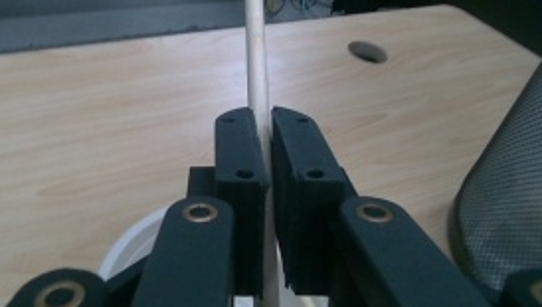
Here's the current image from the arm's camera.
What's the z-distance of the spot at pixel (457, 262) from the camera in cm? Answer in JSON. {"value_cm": 33.0}
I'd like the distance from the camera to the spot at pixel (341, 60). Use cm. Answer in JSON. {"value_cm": 50.9}
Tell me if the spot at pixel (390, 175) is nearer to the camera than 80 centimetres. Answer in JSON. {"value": true}
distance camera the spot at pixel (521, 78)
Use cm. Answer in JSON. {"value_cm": 56.8}
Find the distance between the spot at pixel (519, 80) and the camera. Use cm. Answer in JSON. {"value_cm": 56.4}
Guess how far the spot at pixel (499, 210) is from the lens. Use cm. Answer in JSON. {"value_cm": 29.8}
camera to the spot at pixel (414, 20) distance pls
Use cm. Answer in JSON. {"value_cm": 62.9}
